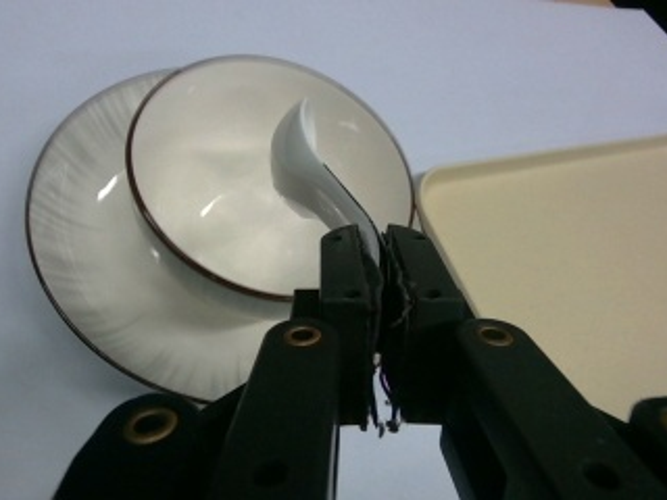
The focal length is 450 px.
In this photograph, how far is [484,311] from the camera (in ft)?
0.873

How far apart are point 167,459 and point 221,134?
17.4cm

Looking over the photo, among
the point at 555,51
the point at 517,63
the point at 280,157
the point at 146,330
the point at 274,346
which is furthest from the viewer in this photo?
the point at 555,51

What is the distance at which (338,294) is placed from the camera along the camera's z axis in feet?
0.274

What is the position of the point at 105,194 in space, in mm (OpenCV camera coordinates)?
(-106, -26, 208)

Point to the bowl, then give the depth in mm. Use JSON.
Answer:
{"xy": [211, 178], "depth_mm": 215}

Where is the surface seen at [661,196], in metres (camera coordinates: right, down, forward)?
(0.294, -0.048, 0.404)

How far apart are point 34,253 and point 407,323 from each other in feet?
0.492

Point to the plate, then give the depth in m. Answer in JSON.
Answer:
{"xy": [86, 269], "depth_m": 0.187}

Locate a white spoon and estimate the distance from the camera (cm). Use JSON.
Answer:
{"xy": [309, 171], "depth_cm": 15.2}

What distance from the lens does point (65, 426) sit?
0.169 meters

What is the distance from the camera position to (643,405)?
0.198 feet

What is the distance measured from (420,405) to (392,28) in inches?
14.62

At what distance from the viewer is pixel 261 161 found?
223 millimetres

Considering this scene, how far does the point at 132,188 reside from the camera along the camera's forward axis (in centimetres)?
14.9

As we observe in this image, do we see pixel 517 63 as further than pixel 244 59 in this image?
Yes

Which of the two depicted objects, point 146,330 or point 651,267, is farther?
point 651,267

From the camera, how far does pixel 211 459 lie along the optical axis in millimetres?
61

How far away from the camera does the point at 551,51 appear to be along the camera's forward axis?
1.542ft

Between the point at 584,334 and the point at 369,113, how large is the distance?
0.200 metres
